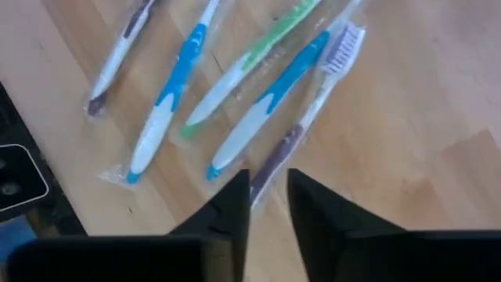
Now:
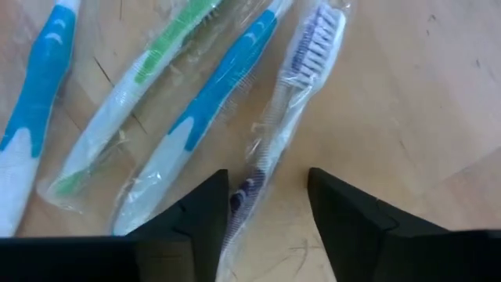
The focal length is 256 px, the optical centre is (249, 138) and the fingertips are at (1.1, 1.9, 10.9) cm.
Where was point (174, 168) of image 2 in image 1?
[256, 125]
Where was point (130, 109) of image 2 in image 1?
[234, 86]
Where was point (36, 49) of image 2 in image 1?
[184, 48]
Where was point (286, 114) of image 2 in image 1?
[321, 91]
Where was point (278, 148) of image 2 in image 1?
[314, 112]
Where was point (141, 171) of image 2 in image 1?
[236, 125]
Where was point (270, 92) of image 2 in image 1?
[312, 76]
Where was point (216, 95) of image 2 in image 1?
[289, 81]
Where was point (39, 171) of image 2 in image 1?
[172, 121]
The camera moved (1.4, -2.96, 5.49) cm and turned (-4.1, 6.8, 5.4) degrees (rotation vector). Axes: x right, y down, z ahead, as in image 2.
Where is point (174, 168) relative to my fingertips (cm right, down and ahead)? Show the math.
In image 1: (256, 125)
Lens distortion: small
Without the rotation = (256, 125) rotated by (4.1, -6.8, -5.4) degrees = (223, 107)
Parallax in y = 107 - 168 = -61 px
Pixels from centre = 107 - 138 = -31 px
Depth = (focal length * move down - pixels from centre * move ahead) / parallax = (256 * (-2.96) - (-31) * 5.49) / (-61) = (-757.76 - (-170.19)) / (-61) = -587.57 / (-61) = 9.6 cm
Right of the camera = (x - centre x) * depth / focal length = (174 - 249) * 9.6 / 256 = -2.8 cm
Down from the camera = (y - centre y) * depth / focal length = (168 - 138) * 9.6 / 256 = 1.1 cm
Offset = (right, down, depth) - fingertips = (-2.8, 1.1, 9.6) - (1.1, 1.9, 10.9) = (-3.9, -0.8, -1.3) cm
Is that point where the fingertips would close? maybe
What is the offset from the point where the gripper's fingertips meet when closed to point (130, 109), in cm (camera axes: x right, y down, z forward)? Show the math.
In image 1: (234, 86)
Lens distortion: small
Without the rotation = (234, 86) rotated by (4.1, -6.8, -5.4) degrees = (197, 69)
Parallax in x = 197 - 130 = 67 px
Pixels from centre = 197 - 249 = -52 px
Depth = (focal length * move right - pixels from centre * move ahead) / parallax = (256 * 1.4 - (-52) * 5.49) / 67 = (358.4 - (-285.48)) / 67 = 643.88 / 67 = 9.6 cm
Right of the camera = (x - centre x) * depth / focal length = (130 - 249) * 9.6 / 256 = -4.5 cm
Down from the camera = (y - centre y) * depth / focal length = (109 - 138) * 9.6 / 256 = -1.1 cm
Offset = (right, down, depth) - fingertips = (-4.5, -1.1, 9.6) - (1.1, 1.9, 10.9) = (-5.6, -3.0, -1.3) cm
Is that point where the fingertips would close? no
